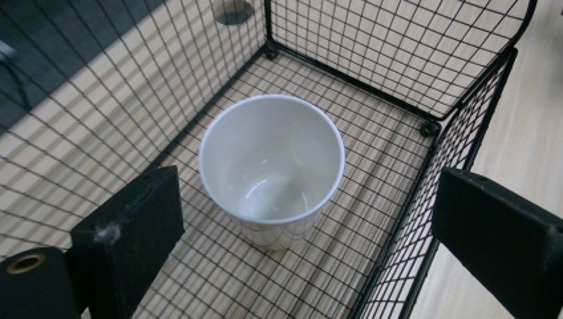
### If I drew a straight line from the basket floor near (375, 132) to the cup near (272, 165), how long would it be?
10.8 cm

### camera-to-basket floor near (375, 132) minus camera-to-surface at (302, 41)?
-5.4 cm

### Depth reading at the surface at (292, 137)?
19.3 cm

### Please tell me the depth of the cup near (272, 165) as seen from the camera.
23.6 cm

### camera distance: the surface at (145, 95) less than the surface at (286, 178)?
No

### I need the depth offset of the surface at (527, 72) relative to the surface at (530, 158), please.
4.5 cm

